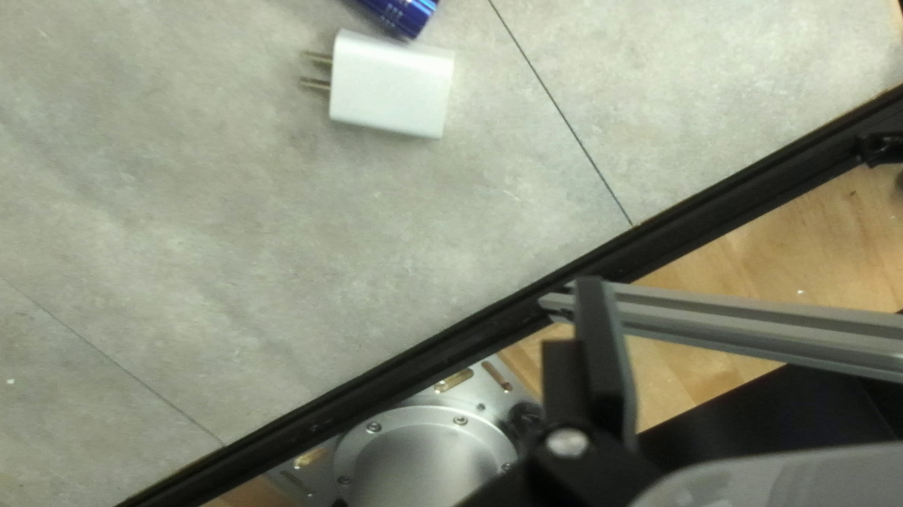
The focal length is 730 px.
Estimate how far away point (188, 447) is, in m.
0.474
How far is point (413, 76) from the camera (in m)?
0.323
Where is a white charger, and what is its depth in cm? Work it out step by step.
Location: (387, 86)
Opposite edges: (367, 126), (383, 39)
Apparent size = √((383 − 367)² + (126 − 39)²) = 88 px
True size ≈ 3.9 cm
Depth = focal length × true size / apparent size = 730 × 3.9 / 88 = 32.4 cm
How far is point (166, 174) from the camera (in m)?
0.368
